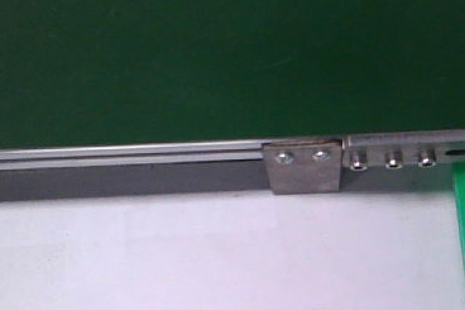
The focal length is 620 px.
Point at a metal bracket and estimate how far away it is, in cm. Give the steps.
Position in the image: (300, 166)
Edge pixels: (266, 169), (341, 165)
Size in the image = sqrt((341 - 266)^2 + (169 - 165)^2) = 75 px
Actual size ≈ 3.2 cm
Distance = focal length * actual size / size in the image = 620 * 3.2 / 75 = 26.5 cm
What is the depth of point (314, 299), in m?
0.301
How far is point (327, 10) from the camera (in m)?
0.264
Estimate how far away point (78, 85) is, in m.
0.257
